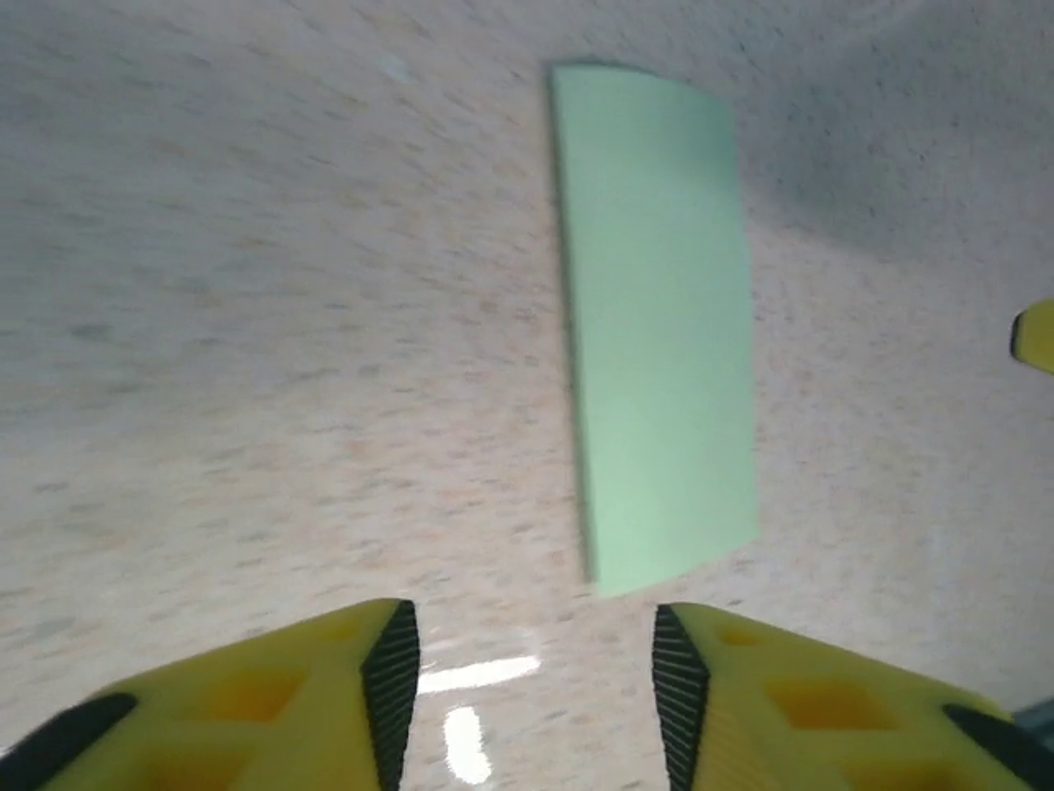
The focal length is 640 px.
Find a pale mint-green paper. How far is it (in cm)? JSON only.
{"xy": [656, 254], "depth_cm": 25.8}
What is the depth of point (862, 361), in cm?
32.7
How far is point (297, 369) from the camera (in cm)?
18.9
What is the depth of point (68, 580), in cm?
16.2
